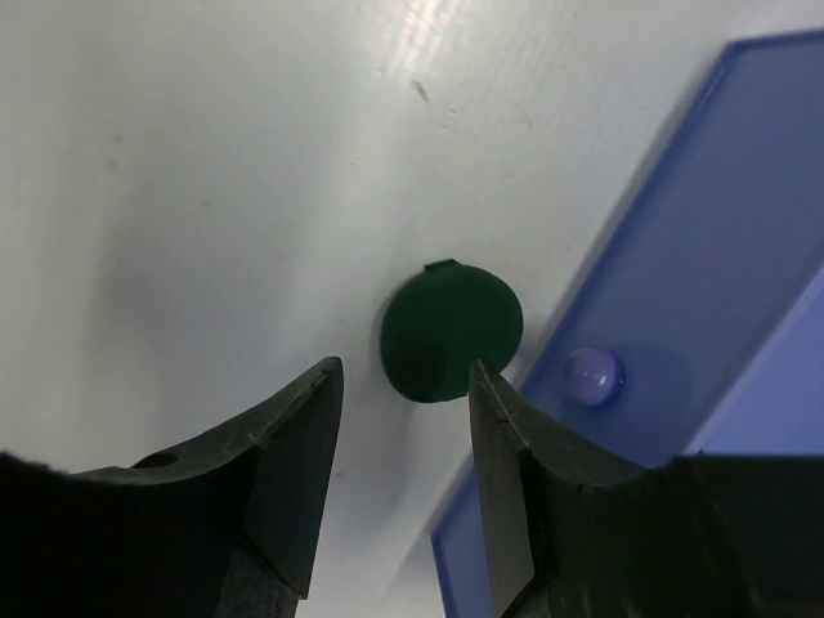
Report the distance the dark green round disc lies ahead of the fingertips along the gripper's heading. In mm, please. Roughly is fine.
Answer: about 31 millimeters
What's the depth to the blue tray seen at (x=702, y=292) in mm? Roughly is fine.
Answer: about 142 millimeters
